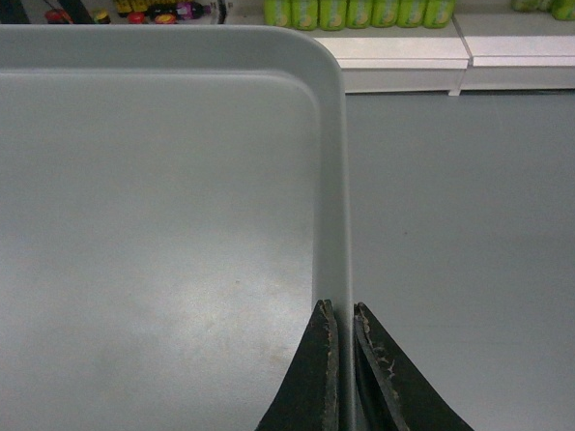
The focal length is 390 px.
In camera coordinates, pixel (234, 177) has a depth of 13 centimetres.
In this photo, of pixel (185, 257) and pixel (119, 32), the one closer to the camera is pixel (185, 257).
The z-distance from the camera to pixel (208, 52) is 15 centimetres.
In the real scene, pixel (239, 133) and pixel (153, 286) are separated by 6 centimetres, point to point.
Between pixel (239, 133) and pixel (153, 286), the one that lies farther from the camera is pixel (239, 133).
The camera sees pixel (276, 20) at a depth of 144 centimetres.
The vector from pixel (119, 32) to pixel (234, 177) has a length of 7 centimetres.
